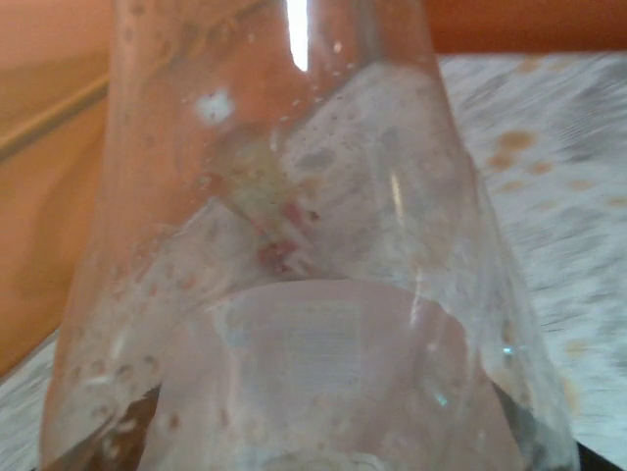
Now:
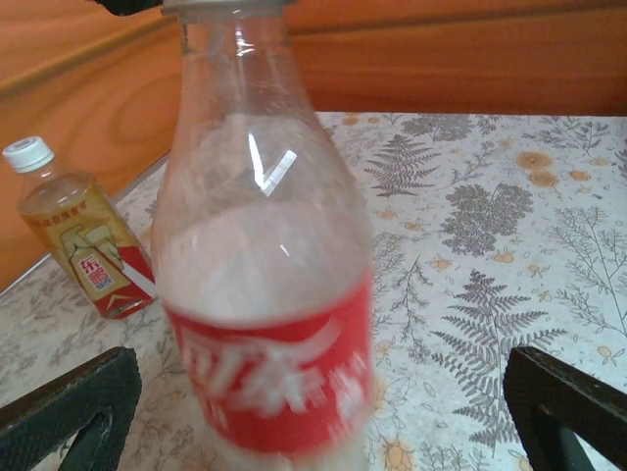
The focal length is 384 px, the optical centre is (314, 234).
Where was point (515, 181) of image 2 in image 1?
out of view
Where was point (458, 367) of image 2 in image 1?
out of view
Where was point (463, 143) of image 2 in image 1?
out of view
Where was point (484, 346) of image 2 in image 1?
out of view
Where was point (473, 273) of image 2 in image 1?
out of view
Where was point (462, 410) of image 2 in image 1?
out of view
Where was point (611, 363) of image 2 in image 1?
out of view
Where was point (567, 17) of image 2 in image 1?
out of view
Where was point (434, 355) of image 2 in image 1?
out of view
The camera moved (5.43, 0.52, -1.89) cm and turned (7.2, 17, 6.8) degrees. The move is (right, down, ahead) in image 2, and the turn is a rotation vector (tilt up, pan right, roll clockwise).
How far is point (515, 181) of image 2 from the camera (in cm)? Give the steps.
In image 1: out of view, so can't triangulate
Depth by eye ~ 44.4 cm
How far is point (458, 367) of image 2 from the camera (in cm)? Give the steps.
In image 1: out of view, so can't triangulate
Depth by eye ~ 29.0 cm
